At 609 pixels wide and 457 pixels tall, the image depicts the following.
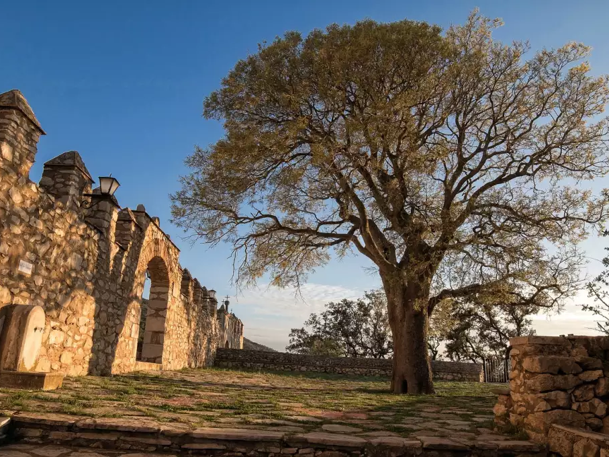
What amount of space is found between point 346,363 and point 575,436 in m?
16.2

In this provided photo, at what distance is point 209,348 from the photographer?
62.1ft

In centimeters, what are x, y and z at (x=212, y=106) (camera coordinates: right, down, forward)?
(-250, -332, 1198)

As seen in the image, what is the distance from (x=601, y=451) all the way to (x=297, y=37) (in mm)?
10413

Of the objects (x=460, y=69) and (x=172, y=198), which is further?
(x=172, y=198)

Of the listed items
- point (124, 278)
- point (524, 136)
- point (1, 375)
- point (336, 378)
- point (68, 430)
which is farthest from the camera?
point (336, 378)

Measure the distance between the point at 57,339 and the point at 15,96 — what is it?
11.9 ft

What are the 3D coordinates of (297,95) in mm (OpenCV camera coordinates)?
(-171, -3123, 10290)

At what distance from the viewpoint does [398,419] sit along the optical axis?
5.59m

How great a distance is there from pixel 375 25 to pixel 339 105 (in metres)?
2.16

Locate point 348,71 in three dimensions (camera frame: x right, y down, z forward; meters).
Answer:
(1.02, -3.64, 10.20)

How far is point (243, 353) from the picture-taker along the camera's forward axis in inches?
794

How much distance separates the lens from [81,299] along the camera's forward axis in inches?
299

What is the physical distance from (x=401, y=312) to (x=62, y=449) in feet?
28.1

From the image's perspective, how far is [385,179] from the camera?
1131 centimetres

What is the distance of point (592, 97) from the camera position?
10.9m

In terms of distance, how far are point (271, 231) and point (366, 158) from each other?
3557mm

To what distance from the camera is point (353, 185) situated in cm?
1136

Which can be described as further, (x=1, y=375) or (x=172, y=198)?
(x=172, y=198)

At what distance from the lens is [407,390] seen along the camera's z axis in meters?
10.4

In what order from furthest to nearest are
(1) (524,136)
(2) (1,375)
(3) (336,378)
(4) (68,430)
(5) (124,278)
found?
1. (3) (336,378)
2. (1) (524,136)
3. (5) (124,278)
4. (2) (1,375)
5. (4) (68,430)

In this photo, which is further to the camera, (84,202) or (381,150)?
(381,150)

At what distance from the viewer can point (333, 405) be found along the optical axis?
6.59 m
